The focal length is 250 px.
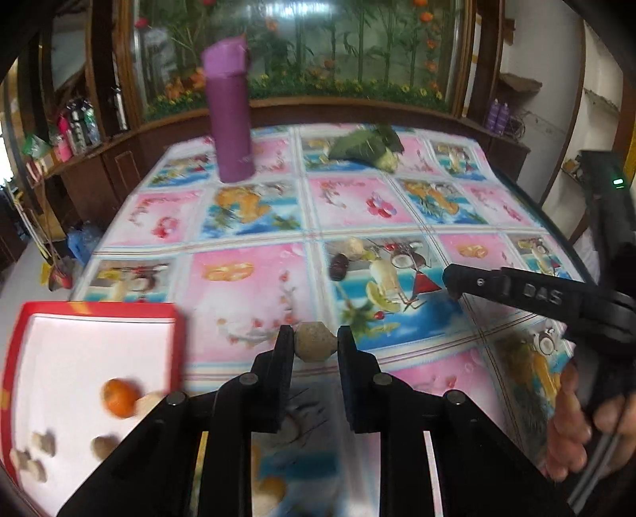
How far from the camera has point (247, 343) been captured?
0.188m

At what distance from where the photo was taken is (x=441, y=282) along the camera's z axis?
0.233 m

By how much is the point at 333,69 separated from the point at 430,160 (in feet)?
3.056

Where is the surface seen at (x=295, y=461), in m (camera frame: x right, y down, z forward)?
(-0.013, 0.129, 0.127)

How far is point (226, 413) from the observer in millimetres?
58

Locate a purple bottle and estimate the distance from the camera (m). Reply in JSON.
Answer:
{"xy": [230, 107], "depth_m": 0.269}

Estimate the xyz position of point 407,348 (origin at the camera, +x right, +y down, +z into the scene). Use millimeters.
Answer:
(76, 66, 186)

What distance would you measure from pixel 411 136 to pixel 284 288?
46.5 cm

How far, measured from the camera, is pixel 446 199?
34.8 centimetres

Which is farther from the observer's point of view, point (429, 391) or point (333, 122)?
point (333, 122)

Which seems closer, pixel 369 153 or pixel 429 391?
pixel 429 391

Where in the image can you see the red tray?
(100,310)

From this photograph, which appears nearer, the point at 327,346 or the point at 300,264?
the point at 327,346

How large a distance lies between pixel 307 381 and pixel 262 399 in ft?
0.347

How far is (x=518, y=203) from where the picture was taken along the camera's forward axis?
379 millimetres

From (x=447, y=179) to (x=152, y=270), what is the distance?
0.503 m

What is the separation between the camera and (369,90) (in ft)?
3.308

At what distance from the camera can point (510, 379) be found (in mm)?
156

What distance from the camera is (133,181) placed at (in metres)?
1.053
